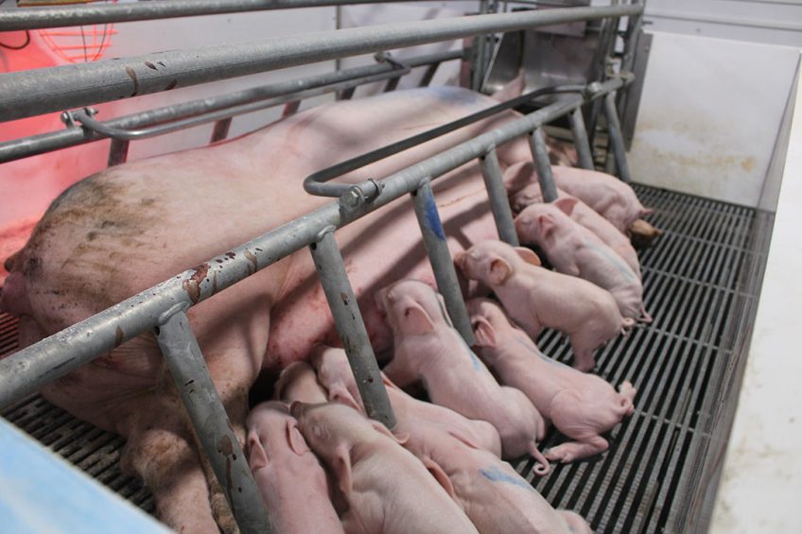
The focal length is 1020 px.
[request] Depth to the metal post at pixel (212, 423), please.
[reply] About 1.26 meters.
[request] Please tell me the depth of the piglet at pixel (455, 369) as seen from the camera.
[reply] About 1.56 meters.
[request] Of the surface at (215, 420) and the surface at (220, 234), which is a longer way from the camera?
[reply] The surface at (220, 234).
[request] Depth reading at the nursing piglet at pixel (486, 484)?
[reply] About 1.33 meters.
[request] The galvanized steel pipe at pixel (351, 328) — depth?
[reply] About 1.44 meters.
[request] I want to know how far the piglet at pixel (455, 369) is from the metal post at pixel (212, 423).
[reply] About 0.43 meters.
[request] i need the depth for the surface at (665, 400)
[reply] About 1.68 meters.
